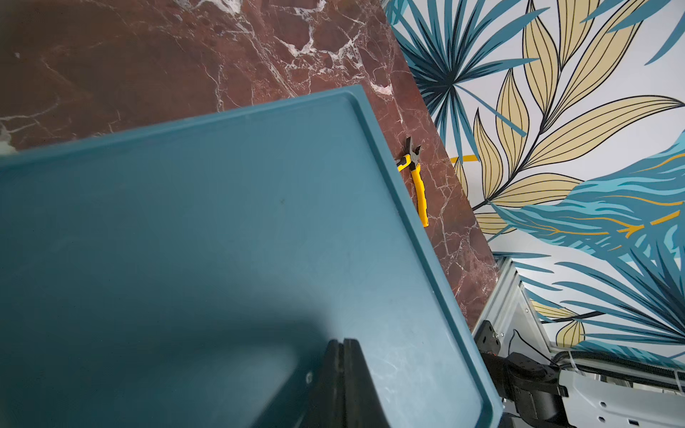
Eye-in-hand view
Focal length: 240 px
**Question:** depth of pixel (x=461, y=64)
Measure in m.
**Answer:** 0.555

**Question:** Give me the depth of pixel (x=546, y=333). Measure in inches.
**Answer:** 27.8

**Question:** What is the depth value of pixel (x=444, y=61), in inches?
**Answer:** 22.8

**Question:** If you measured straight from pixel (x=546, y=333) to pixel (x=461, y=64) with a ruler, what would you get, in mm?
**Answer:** 747

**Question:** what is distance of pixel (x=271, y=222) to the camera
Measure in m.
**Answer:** 0.108

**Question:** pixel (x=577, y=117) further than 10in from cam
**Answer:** yes

